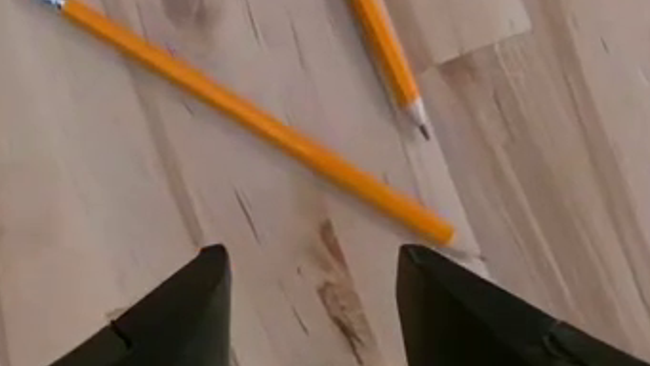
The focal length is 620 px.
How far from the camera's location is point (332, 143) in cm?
21.7

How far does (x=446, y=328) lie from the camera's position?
0.088m

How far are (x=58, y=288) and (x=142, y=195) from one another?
0.046m

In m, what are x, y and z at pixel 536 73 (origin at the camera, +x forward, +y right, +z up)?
(0.218, 0.071, 0.038)

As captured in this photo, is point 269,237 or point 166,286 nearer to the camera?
point 166,286

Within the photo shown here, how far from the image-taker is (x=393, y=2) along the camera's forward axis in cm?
21.8

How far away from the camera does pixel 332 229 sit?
0.217m

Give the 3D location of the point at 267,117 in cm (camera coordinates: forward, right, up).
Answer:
(21.4, -2.0, 2.3)

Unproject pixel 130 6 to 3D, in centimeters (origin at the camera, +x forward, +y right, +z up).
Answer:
(21.8, -7.1, 6.4)

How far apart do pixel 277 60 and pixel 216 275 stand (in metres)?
0.141

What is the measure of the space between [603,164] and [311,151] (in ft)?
0.321

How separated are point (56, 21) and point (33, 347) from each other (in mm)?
120

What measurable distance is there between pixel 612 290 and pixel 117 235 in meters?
0.170

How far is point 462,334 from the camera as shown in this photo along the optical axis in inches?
3.27

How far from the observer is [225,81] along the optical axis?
218 mm

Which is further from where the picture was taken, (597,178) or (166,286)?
(597,178)

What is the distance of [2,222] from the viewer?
0.217 m

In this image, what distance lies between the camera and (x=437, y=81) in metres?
0.218

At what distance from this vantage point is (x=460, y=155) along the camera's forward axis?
217 mm

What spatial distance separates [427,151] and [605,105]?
2.40 inches
